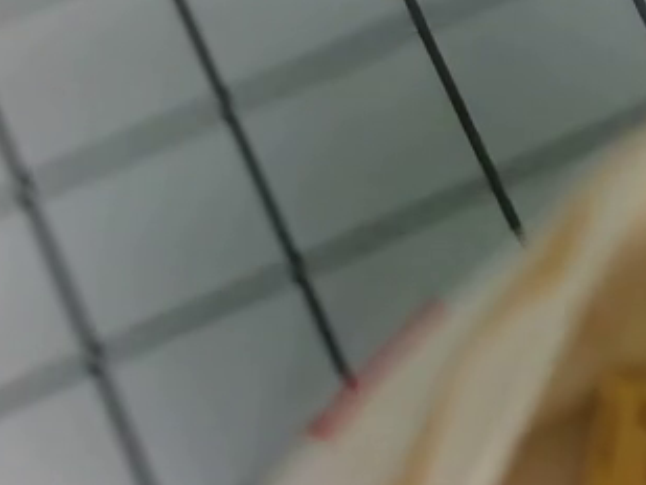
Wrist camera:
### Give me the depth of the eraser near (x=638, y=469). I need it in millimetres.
about 275 mm

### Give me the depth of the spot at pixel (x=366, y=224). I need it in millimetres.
about 298 mm

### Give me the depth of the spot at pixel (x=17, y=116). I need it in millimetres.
about 309 mm

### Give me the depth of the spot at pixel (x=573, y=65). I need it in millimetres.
about 302 mm

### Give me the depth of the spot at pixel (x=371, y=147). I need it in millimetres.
about 301 mm

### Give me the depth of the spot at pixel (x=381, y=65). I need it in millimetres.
about 305 mm

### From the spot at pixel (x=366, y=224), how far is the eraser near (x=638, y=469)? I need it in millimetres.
about 83 mm

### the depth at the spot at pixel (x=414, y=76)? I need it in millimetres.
about 304 mm

